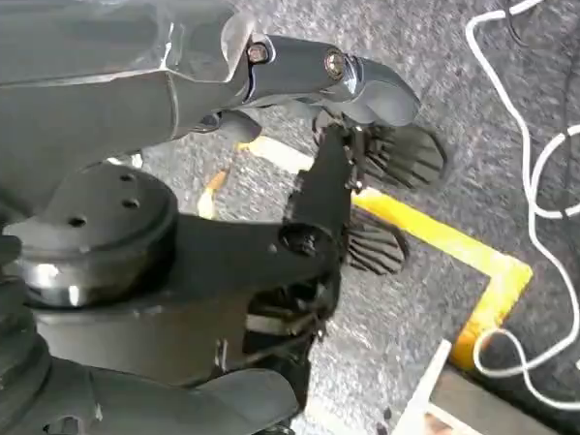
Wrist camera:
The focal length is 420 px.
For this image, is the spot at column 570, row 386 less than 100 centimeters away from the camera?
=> Yes.
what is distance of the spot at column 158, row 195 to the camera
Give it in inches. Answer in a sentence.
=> From the lens, the spot at column 158, row 195 is about 11.5 inches away.
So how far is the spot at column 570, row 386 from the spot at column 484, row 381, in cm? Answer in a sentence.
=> Going straight from the spot at column 570, row 386 to the spot at column 484, row 381 covers 13.5 centimeters.
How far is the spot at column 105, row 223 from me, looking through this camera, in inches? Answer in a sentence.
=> The z-distance from the camera to the spot at column 105, row 223 is 10.1 inches.
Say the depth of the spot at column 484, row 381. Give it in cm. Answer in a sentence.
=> In camera coordinates, the spot at column 484, row 381 has a depth of 72.6 centimeters.
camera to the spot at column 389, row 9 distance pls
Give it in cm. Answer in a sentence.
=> The spot at column 389, row 9 sits 63.4 centimeters from the camera.
